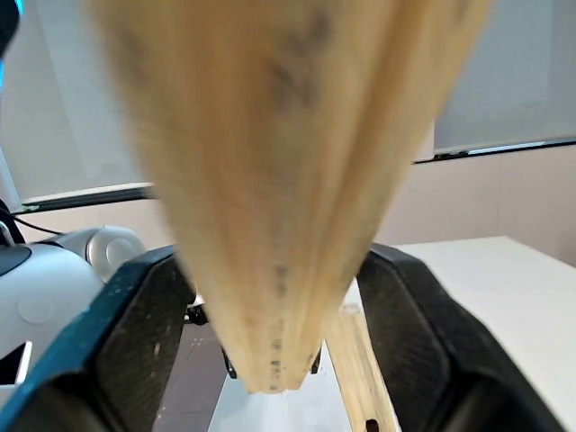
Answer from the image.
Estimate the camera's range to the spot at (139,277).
65mm.

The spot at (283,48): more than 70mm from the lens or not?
No.

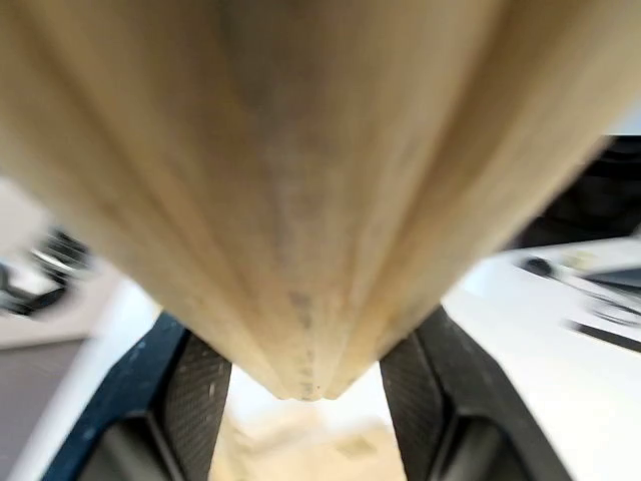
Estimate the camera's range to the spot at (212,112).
37mm.

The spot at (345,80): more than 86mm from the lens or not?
No.

